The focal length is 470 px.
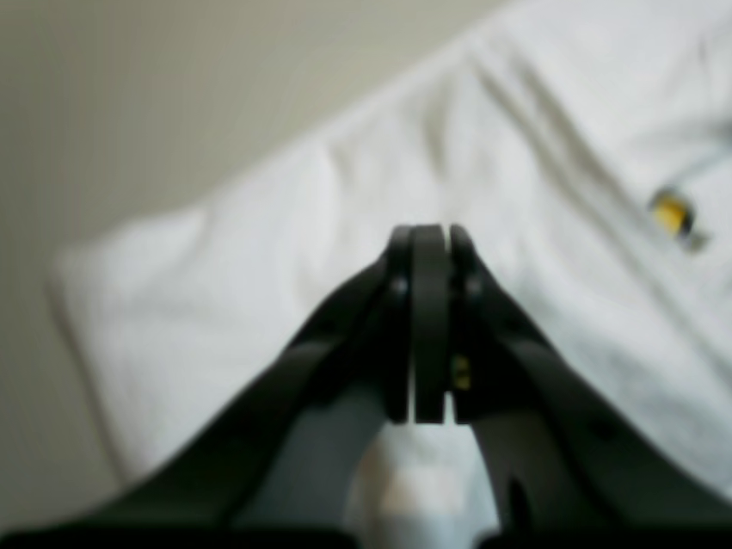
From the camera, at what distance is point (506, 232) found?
0.177 metres

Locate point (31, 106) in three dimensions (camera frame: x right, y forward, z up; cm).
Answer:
(-16.3, 25.2, 8.3)

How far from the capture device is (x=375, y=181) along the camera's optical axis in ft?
0.644

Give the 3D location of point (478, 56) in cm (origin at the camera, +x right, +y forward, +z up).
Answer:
(4.7, 19.2, 9.1)

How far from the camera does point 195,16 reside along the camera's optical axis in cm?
23.7

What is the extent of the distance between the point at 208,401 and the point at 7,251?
12.7cm

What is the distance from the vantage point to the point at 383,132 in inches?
7.83

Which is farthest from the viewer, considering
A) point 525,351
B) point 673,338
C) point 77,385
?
point 77,385

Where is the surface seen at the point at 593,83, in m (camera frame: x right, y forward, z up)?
(0.089, 0.175, 0.076)

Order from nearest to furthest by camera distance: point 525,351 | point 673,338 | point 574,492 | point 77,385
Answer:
point 574,492, point 525,351, point 673,338, point 77,385

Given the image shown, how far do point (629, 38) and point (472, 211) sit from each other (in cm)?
9.3

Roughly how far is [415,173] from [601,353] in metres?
0.100

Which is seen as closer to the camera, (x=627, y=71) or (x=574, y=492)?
(x=574, y=492)

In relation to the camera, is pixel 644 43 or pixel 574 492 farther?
pixel 644 43

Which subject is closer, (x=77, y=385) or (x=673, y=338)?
(x=673, y=338)

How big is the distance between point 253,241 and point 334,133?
0.057m

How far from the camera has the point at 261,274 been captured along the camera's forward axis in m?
0.202

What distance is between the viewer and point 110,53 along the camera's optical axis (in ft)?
0.807

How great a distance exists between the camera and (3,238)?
240 mm

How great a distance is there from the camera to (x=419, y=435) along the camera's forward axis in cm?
17.1

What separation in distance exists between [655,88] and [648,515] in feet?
0.572

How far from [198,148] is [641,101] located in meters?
0.187

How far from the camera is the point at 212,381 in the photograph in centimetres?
19.8
